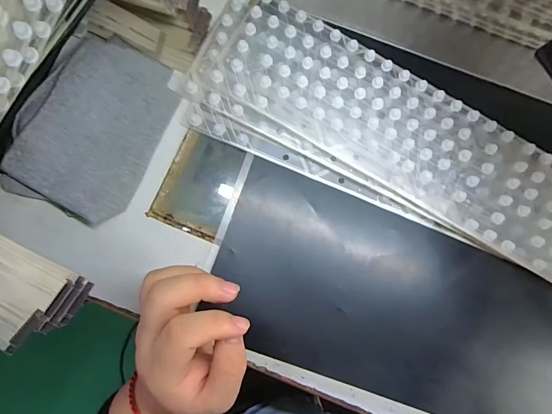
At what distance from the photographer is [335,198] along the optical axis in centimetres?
32.2

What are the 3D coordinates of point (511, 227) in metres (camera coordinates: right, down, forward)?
(0.220, 0.020, 0.339)

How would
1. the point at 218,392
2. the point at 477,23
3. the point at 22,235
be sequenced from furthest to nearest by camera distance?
the point at 477,23 > the point at 22,235 > the point at 218,392

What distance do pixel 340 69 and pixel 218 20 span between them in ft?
0.415

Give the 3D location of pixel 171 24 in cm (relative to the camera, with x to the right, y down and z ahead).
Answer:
(-9.9, -17.1, 32.7)

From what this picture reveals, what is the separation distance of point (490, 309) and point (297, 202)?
0.212 m

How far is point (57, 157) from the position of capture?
0.289m

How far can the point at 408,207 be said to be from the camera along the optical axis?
32.7 centimetres

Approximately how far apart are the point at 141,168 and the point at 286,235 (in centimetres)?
14.3

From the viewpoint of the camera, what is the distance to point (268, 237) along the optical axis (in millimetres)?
309

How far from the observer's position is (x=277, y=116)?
32.3 cm

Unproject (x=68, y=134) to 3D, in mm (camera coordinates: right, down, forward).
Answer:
(-182, -64, 295)

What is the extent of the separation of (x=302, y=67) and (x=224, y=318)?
0.243 metres

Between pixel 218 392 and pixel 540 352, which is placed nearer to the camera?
pixel 218 392

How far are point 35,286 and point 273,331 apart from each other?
0.183 meters

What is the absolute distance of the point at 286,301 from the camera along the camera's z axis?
304 mm

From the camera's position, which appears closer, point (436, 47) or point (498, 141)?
point (498, 141)

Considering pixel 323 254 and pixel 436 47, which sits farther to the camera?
pixel 436 47

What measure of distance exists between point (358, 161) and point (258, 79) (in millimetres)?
119

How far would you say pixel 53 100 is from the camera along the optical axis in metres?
0.295

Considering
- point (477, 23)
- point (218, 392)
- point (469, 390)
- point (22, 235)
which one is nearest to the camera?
point (218, 392)

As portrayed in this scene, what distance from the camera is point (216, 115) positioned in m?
0.321

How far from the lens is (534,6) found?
0.344 meters
